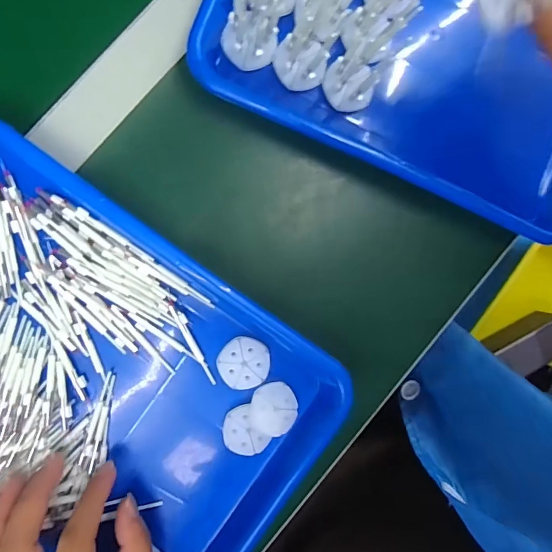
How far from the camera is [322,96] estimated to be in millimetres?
310

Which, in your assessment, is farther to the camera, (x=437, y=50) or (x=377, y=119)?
(x=377, y=119)

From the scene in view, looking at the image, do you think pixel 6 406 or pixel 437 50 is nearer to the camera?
pixel 6 406

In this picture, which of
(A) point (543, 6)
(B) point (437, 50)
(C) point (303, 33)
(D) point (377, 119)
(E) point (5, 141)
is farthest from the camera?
(D) point (377, 119)

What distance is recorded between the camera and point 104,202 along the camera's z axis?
0.27 meters

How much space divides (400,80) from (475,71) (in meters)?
0.07

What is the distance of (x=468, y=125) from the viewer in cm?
39.5

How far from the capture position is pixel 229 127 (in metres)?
0.31

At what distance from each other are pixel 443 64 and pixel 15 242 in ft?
1.30

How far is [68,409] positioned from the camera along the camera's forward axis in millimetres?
282

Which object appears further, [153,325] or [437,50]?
[437,50]

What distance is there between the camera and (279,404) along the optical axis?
0.30 meters

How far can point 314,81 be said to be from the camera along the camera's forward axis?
30.4cm

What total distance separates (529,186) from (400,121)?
14.1cm

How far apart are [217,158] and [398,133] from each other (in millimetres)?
224

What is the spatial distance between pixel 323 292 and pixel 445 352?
130 mm

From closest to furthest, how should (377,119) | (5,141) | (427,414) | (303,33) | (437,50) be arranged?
(5,141) < (303,33) < (427,414) < (437,50) < (377,119)

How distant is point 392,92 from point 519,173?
147 millimetres

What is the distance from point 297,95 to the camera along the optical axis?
1.005ft

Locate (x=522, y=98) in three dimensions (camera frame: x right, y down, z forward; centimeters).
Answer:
(21.5, -15.5, 35.6)

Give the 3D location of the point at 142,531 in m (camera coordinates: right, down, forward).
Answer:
(-0.092, 0.176, 0.280)

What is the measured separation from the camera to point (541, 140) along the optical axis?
13.89 inches

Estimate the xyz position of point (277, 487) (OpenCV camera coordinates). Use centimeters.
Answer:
(0.1, 16.4, 31.4)
